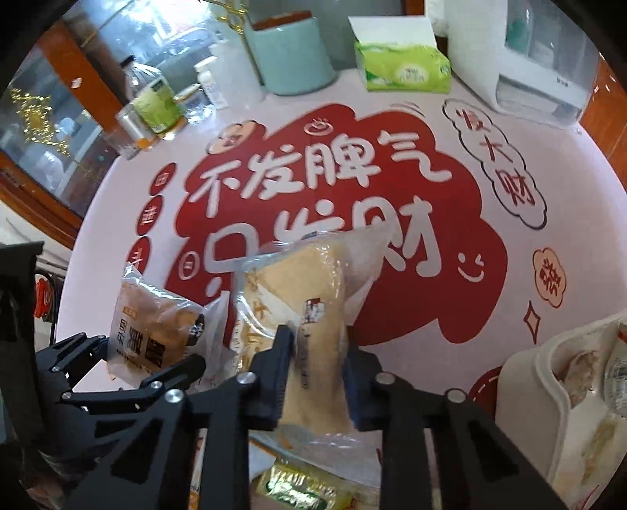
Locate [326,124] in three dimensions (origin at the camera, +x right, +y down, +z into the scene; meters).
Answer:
(0.015, -0.173, 0.249)

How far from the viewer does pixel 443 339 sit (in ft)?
0.48

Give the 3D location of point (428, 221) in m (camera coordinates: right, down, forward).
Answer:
(0.094, -0.041, 0.180)

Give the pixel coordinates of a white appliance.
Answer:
(529, 71)

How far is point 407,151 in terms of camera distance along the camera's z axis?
8.31 inches

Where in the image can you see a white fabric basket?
[529,392]

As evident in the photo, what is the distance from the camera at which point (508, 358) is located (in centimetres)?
12.5

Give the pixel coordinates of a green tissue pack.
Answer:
[399,71]

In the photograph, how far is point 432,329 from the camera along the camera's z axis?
15.0 centimetres

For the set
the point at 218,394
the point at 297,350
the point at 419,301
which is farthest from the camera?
the point at 419,301

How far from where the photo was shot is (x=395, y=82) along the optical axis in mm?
241

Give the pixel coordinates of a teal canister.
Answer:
[294,59]

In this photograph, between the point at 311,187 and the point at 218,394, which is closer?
the point at 218,394

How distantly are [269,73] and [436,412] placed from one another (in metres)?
0.41

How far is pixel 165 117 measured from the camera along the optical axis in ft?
0.98

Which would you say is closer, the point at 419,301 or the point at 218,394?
the point at 218,394

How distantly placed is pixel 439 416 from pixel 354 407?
0.03 m

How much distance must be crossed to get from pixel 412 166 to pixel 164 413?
0.25 m

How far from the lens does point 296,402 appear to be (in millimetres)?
111

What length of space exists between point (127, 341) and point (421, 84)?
1.442 ft

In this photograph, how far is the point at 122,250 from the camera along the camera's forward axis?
252 millimetres

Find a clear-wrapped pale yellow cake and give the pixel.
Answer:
[305,302]
